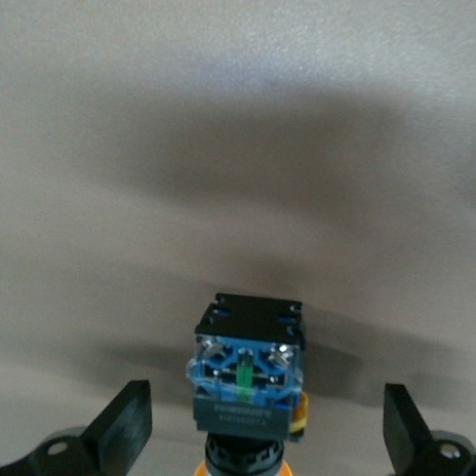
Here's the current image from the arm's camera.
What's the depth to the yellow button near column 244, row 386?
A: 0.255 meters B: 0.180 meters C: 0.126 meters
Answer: C: 0.126 meters
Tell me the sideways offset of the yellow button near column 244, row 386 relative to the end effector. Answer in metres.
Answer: 0.006 meters left
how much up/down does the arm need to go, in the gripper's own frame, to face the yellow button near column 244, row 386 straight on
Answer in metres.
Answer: 0.020 meters up
